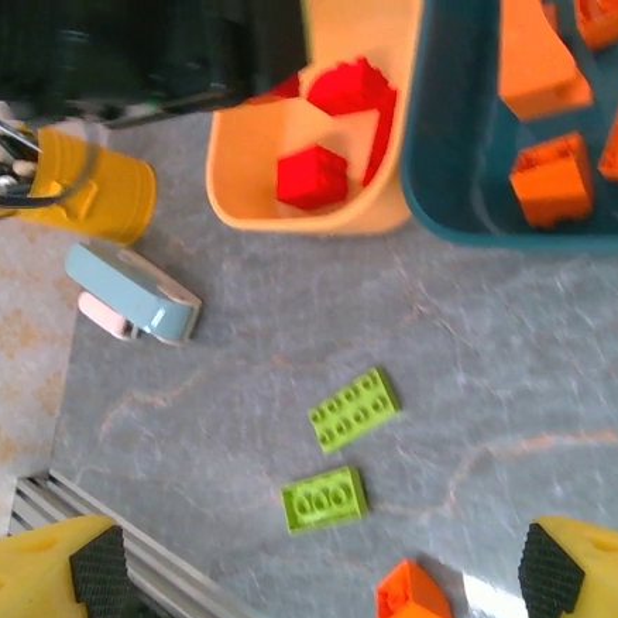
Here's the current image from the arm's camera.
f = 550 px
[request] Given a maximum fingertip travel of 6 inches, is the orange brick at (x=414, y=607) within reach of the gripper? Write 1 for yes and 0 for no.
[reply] 0
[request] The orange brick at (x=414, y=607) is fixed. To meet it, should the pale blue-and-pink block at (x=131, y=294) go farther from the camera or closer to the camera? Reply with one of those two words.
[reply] closer
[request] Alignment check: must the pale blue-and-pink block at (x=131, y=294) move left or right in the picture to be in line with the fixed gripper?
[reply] right
